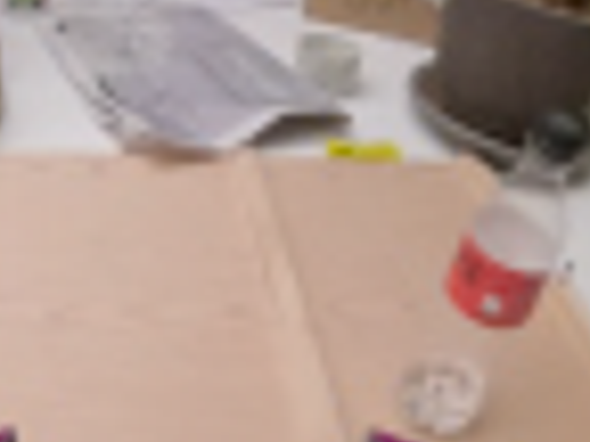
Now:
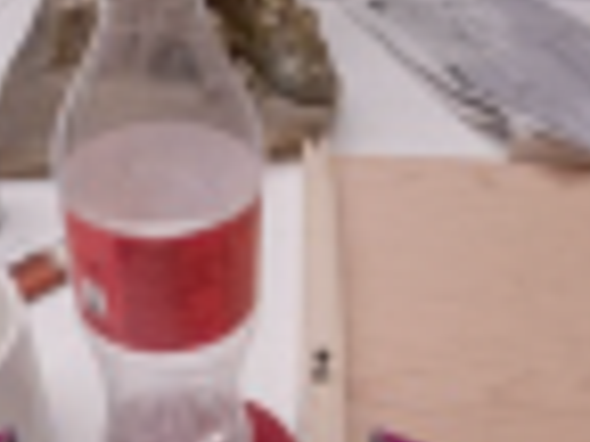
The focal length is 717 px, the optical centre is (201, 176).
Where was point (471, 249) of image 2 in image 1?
[67, 220]
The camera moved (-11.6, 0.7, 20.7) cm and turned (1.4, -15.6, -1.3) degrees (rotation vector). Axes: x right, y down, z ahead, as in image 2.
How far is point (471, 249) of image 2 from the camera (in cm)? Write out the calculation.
Match in image 1: (67, 220)
Lens distortion: too large to triangulate
Depth ≈ 42.5 cm
